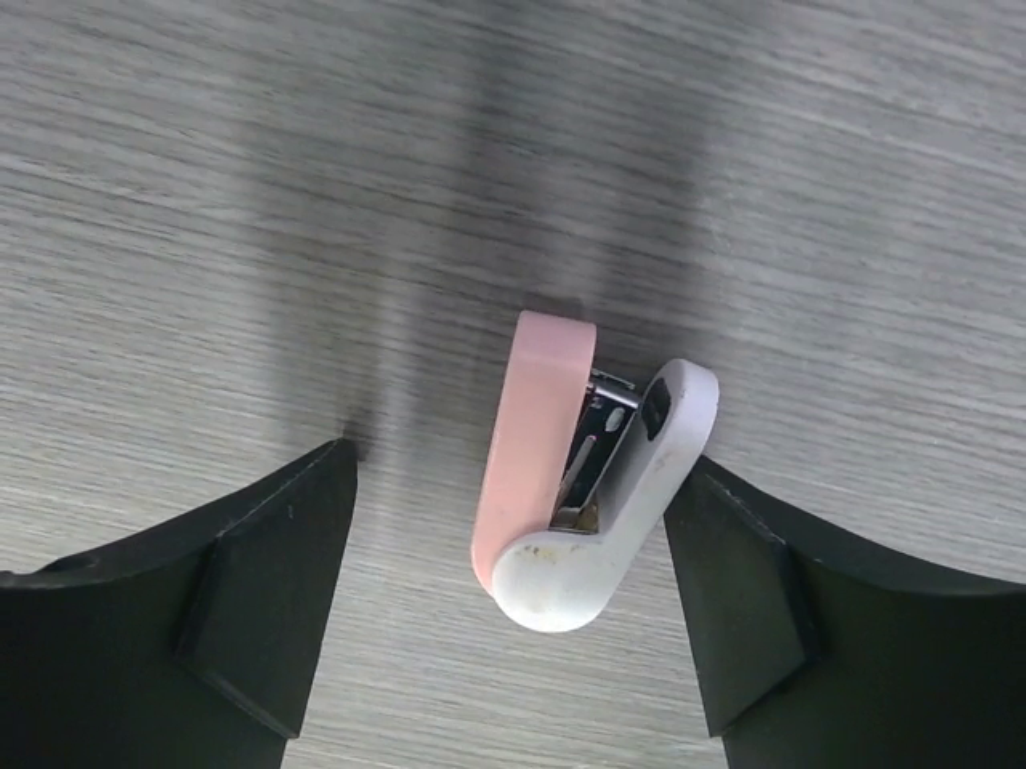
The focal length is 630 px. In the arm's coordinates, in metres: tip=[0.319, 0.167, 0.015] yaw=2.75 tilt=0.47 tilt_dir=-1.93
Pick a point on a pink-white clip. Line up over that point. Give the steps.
Pink-white clip: pixel (584, 483)
Where the gripper would land: (503, 459)
Error right in the picture ≈ 0.018 m
Error up in the picture ≈ 0.002 m
Picture right, in the arm's axes = (cos(yaw), sin(yaw)) = (cos(2.75), sin(2.75)) = (-0.924, 0.382)
Picture up, in the arm's axes = (-sin(yaw), cos(yaw)) = (-0.382, -0.924)
Move = error right · picture right + error up · picture up = 0.018 · (-0.924, 0.382) + 0.002 · (-0.382, -0.924) = (-0.017, 0.005) m
Goal = tip + move = (0.319, 0.167) + (-0.017, 0.005) = (0.302, 0.172) m
Distance to move = √((-0.017)² + 0.005²) = 0.018 m
Lined up already (within 0.02 m)? 0.018 < 0.02, so yes
